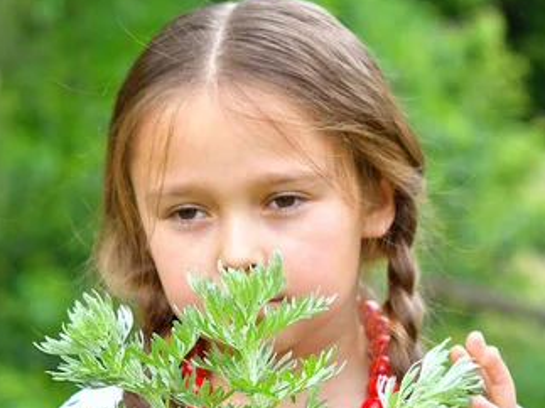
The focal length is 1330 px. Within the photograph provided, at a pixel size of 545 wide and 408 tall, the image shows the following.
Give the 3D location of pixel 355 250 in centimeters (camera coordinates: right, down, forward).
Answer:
(10, 6, 164)

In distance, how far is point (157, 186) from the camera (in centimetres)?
157

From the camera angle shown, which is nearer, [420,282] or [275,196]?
[275,196]

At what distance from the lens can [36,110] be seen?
5.95 meters

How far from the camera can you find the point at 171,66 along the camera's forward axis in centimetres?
166

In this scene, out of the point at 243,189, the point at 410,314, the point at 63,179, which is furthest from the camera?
the point at 63,179

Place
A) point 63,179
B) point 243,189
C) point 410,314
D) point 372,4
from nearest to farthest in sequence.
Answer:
point 243,189
point 410,314
point 63,179
point 372,4

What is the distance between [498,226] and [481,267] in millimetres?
450

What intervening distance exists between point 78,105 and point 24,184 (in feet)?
1.37

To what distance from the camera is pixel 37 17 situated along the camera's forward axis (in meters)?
5.76

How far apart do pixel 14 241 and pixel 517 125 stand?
3.02m

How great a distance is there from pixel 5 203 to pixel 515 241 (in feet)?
8.54

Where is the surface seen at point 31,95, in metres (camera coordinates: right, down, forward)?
(-1.07, -0.48, 5.91)

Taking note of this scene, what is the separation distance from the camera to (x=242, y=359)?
1.25 metres

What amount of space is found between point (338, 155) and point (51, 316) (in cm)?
394

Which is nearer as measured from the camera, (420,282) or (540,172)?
(420,282)

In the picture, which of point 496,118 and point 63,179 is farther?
point 496,118

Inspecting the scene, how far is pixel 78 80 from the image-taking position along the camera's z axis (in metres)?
5.67

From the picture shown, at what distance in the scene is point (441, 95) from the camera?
6.83 meters

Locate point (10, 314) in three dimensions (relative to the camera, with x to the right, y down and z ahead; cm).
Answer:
(-116, 49, 588)

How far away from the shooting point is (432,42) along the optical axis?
23.9 feet

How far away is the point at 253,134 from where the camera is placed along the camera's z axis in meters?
1.53

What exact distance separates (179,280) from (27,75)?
4476mm
